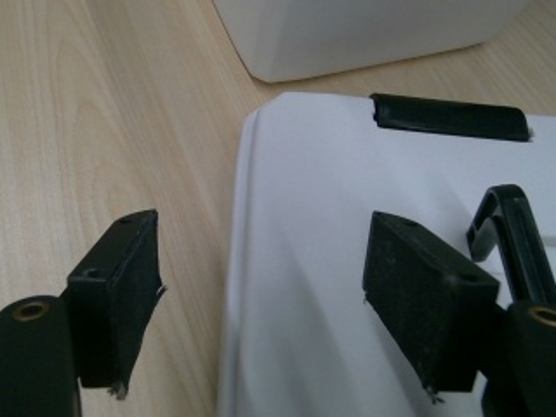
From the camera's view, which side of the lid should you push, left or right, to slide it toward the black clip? Left.
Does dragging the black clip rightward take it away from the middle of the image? Yes.
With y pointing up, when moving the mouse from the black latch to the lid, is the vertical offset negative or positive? Negative.
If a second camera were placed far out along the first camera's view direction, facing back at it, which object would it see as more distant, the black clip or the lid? The black clip.
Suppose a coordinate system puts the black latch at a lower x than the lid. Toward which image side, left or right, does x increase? Left.
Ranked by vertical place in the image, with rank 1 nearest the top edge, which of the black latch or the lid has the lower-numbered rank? The black latch.
